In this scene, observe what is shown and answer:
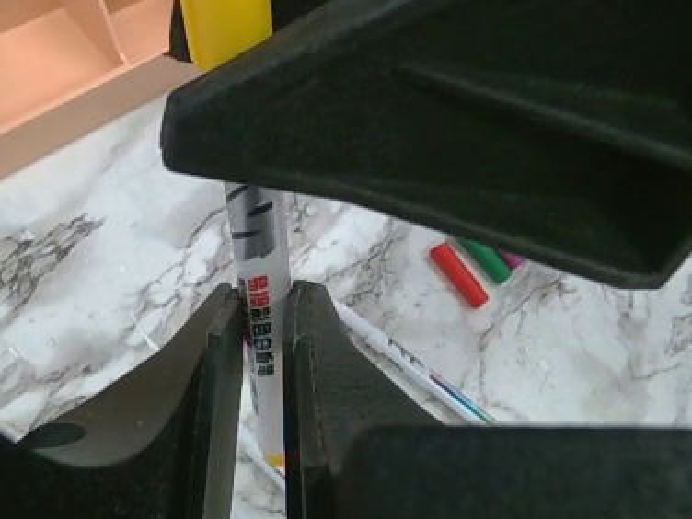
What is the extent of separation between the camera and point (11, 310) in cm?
33.7

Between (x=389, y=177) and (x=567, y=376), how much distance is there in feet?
1.150

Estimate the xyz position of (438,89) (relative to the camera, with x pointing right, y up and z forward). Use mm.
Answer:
(12, 22, 93)

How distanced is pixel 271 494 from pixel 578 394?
0.609ft

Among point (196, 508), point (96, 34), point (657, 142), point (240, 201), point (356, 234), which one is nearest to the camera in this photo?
point (196, 508)

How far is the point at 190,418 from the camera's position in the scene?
0.269 feet

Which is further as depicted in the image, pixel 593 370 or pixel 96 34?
pixel 593 370

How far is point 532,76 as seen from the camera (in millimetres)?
93

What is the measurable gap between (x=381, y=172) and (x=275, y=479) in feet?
0.891

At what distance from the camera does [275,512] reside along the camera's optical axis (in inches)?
13.51

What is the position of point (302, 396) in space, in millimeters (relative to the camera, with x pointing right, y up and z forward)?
(-5, -17, 90)

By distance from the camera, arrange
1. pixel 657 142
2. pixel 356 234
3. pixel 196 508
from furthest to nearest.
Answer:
pixel 356 234, pixel 657 142, pixel 196 508

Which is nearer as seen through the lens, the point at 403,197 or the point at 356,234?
the point at 403,197

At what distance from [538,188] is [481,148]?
0.044ft

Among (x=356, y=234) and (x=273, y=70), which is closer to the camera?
(x=273, y=70)

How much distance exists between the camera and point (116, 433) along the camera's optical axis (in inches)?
2.93

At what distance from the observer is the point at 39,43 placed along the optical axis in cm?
36.4

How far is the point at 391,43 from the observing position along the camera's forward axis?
0.285ft

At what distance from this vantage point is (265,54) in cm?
9.2

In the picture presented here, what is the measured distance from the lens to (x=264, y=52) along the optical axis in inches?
3.68

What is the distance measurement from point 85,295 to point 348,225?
5.87 inches

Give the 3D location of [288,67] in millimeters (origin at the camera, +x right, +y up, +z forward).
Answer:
(-7, 24, 89)

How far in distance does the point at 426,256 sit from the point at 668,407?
168 millimetres
